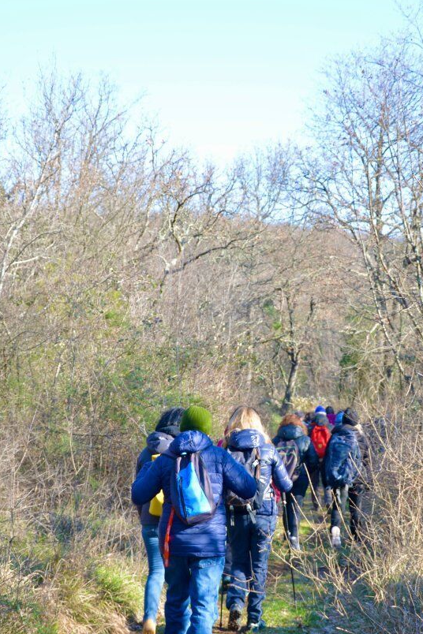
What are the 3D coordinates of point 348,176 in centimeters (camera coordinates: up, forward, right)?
(265, 1538, 259)

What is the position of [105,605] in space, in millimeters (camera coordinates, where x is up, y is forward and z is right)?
(-2711, 7546, -1000)

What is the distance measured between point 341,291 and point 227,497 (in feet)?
44.0

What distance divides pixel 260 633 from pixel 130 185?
12.6 metres

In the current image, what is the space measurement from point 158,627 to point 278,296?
21.0 m

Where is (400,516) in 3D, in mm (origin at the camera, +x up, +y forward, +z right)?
(-1745, 6961, 1655)

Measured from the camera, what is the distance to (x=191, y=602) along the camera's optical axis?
20.7ft

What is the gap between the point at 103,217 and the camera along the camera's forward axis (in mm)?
16830

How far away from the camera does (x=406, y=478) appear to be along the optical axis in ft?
23.6

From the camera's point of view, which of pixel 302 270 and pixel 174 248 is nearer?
pixel 174 248

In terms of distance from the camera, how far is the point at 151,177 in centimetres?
1929

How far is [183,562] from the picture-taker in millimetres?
6377

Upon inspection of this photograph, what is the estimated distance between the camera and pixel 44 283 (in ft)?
42.4

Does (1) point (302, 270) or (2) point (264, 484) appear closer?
(2) point (264, 484)

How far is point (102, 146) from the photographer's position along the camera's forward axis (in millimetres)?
19228

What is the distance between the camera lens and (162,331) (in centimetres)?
1337

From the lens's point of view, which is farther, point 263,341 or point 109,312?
point 263,341

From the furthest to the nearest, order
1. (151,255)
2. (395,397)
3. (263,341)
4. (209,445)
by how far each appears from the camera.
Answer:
(263,341)
(151,255)
(395,397)
(209,445)

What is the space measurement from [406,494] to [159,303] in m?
7.97

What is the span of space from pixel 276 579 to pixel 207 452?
13.4ft

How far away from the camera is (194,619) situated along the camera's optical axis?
20.2ft

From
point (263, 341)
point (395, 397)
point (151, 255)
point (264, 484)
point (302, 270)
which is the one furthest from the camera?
point (302, 270)

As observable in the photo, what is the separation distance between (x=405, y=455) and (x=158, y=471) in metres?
2.57
